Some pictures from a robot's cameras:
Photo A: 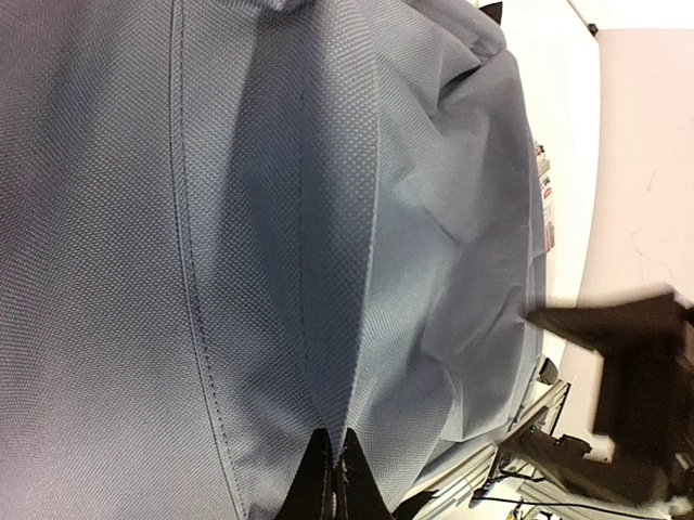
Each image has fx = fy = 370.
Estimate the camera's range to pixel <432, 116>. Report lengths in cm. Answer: 16 centimeters
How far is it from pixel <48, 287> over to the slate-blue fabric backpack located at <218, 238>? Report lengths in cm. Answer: 6 centimeters
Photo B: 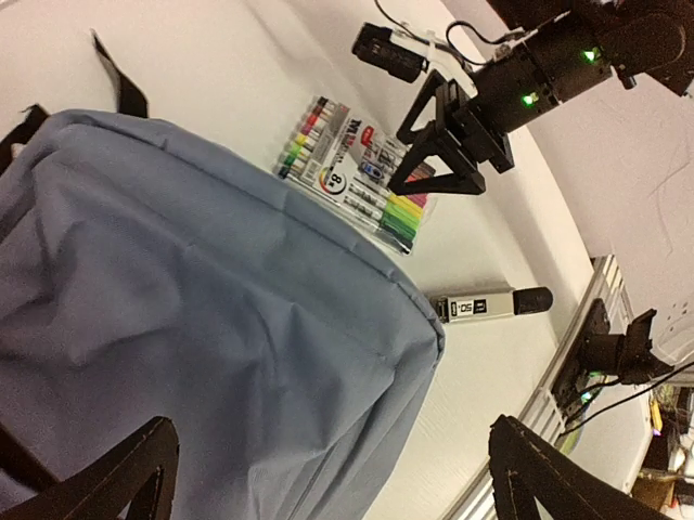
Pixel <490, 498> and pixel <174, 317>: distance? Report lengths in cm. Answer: 42 centimeters
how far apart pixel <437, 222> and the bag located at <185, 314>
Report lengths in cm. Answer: 28 centimeters
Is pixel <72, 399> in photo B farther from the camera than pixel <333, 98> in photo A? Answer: yes
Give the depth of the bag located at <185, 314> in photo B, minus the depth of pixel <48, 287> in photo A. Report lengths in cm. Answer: 9 centimeters
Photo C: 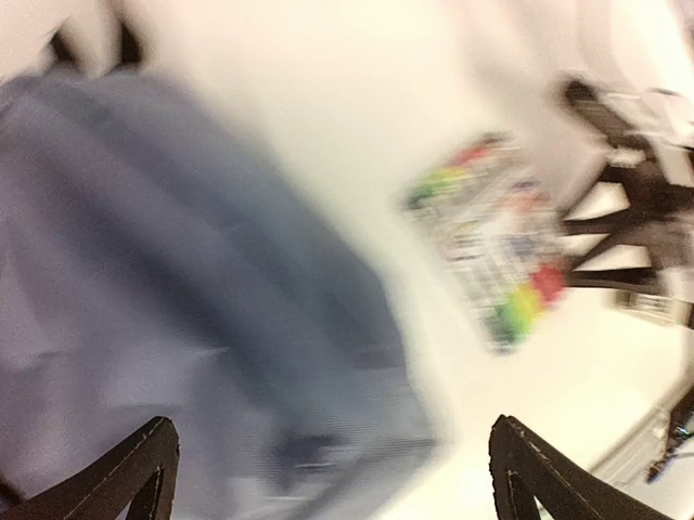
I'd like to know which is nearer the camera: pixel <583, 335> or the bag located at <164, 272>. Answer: the bag located at <164, 272>
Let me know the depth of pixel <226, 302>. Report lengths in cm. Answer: 22 centimeters
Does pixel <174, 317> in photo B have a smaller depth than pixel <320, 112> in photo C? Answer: yes
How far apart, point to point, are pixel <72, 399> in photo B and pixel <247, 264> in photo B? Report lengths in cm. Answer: 12 centimeters
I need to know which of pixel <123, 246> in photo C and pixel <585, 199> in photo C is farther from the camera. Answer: pixel <585, 199> in photo C
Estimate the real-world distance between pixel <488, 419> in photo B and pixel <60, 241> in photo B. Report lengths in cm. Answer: 44 centimeters
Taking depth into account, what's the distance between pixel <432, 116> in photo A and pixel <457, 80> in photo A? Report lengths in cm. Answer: 3 centimeters
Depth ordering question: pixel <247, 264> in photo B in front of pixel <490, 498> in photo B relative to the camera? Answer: yes
